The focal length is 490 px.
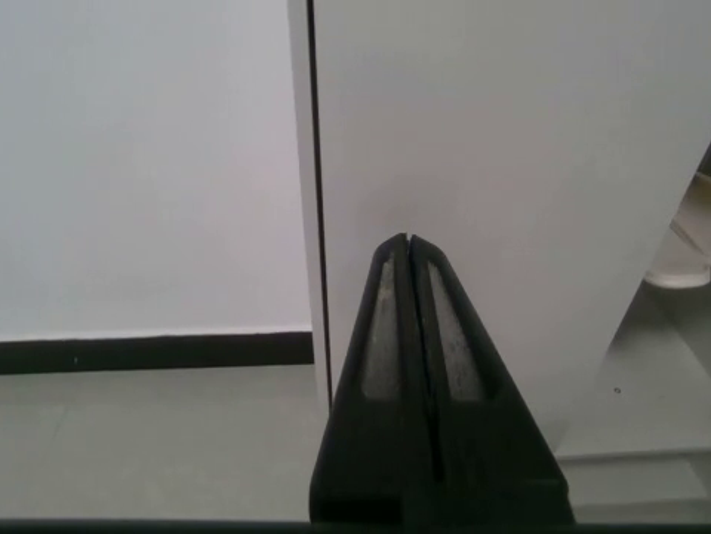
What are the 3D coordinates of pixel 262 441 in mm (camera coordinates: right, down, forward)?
(-141, 266, 743)

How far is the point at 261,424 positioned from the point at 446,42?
2.146 feet

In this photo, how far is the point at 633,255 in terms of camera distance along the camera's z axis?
36.0cm

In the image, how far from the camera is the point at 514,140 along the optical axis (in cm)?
29.2

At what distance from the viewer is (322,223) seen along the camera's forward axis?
1.025 feet

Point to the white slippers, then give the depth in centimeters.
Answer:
[704,245], 48.1 centimeters

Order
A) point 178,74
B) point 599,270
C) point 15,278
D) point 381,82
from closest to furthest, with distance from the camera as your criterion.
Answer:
point 381,82, point 599,270, point 178,74, point 15,278

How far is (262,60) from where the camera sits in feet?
1.793

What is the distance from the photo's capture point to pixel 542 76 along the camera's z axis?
10.62 inches

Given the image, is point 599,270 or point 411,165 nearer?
point 411,165

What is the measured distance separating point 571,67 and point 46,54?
1.778ft

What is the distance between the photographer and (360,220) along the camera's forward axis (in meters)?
0.317

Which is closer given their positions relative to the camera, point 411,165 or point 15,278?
point 411,165

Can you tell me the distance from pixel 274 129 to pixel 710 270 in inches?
19.34

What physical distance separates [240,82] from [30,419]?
2.053 feet

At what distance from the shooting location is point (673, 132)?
0.298 metres

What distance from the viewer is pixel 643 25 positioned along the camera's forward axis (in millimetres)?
257

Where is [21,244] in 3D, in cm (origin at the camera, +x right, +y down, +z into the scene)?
(-46.4, -3.2, 68.5)
